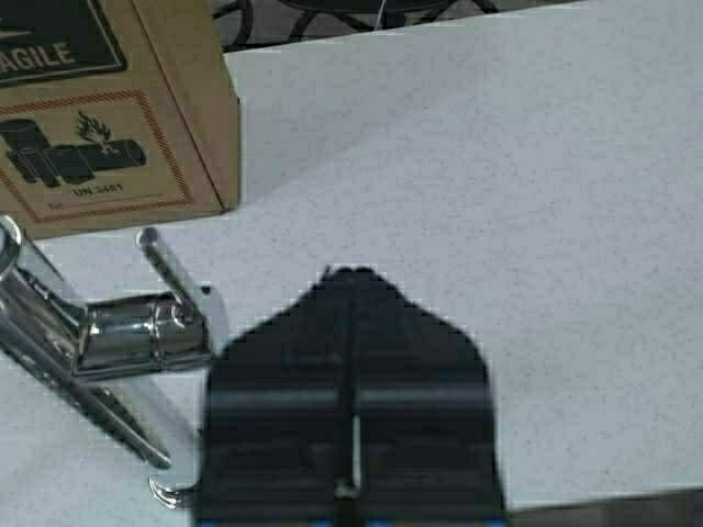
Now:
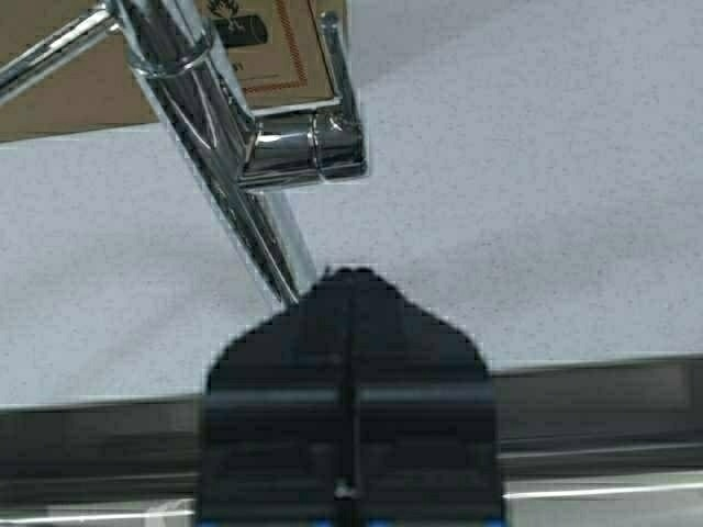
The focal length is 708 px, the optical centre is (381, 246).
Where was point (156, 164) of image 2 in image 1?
hidden
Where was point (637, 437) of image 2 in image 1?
out of view
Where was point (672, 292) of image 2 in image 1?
[570, 430]
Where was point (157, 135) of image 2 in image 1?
hidden
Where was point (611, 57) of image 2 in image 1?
[509, 168]
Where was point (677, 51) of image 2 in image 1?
[574, 161]
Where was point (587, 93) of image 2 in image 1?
[485, 208]
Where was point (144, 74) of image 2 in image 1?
out of view
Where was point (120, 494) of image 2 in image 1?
out of view
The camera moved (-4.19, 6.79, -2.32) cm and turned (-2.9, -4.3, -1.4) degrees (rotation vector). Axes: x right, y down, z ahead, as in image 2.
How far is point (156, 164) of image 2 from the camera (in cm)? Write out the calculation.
In image 1: hidden, so can't triangulate
Depth by eye ≈ 59.0 cm
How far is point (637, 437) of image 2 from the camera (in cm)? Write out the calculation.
In image 1: out of view, so can't triangulate
Depth by eye ≈ 56.4 cm
